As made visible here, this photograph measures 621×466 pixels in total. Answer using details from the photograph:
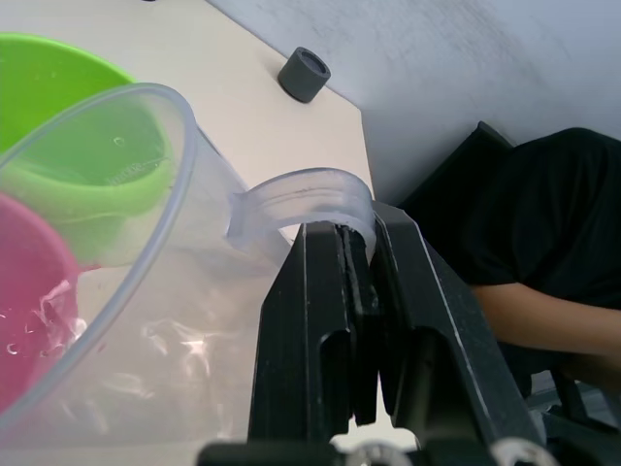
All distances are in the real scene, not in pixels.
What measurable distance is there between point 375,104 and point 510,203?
29.2cm

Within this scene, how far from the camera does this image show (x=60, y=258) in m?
0.149

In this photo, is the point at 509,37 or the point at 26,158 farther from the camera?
the point at 509,37

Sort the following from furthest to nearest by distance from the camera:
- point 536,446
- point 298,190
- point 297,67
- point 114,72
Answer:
point 297,67 > point 114,72 > point 298,190 > point 536,446

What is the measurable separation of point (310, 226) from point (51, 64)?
194 mm

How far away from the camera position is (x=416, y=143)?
75.4 centimetres

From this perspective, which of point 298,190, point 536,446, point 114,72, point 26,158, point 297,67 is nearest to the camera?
point 536,446

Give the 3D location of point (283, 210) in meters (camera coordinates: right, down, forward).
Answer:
(-0.006, -0.004, 0.079)

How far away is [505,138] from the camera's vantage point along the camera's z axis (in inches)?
28.94

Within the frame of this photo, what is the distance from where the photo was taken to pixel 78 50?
19.2cm

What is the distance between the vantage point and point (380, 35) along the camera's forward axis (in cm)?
59.9

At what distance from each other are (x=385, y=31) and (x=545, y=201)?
381 millimetres

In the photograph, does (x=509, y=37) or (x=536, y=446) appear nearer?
(x=536, y=446)

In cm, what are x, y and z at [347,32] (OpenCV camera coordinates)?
(5.8, -30.9, 59.1)

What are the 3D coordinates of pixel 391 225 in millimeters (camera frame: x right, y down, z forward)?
(15, -1, 73)

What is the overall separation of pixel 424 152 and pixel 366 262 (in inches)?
29.76

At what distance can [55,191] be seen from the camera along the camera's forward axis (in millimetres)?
148

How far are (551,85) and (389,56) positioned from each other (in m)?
0.307

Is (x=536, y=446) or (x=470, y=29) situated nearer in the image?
(x=536, y=446)

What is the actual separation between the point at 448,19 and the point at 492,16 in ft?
0.224

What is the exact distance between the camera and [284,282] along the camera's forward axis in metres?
0.064

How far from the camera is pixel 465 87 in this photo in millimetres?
672

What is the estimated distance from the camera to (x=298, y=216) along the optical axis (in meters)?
0.076
